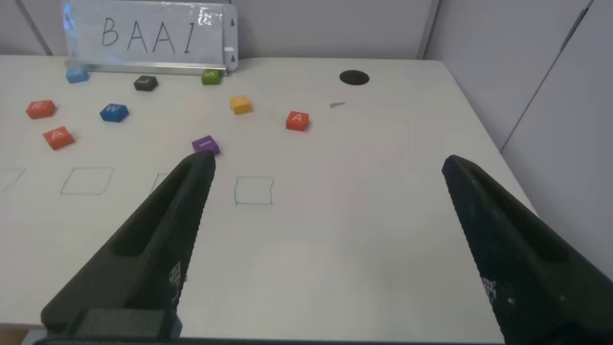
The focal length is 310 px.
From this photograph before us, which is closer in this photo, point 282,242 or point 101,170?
point 282,242

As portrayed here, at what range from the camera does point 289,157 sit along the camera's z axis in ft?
1.49

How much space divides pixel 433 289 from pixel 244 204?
0.776 feet

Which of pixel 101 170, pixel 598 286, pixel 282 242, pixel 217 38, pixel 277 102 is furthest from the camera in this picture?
pixel 217 38

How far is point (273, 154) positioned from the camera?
18.08 inches

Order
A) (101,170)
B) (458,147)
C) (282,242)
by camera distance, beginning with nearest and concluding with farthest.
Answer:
(282,242) < (101,170) < (458,147)

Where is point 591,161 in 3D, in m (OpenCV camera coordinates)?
(0.316, -0.016, 0.338)

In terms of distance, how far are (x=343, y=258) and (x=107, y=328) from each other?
30.2 centimetres

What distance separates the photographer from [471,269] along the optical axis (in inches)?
13.23

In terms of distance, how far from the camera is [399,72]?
0.63 meters

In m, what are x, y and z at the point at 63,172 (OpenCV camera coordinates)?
(-0.335, -0.004, 0.429)

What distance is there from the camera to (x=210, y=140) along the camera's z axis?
1.499 ft

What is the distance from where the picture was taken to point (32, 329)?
0.960 ft

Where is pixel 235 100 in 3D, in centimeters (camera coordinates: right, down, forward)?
(-11.7, -12.9, 52.8)

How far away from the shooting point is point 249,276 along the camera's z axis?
0.33 meters

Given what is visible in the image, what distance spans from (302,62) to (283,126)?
220 millimetres

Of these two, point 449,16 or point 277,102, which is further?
point 449,16

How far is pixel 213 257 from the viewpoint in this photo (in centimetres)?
34.3

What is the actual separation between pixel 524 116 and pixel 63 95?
0.77m

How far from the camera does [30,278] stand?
1.060 feet

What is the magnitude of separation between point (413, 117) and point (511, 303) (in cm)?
47.9

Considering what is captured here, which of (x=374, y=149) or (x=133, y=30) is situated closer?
(x=374, y=149)
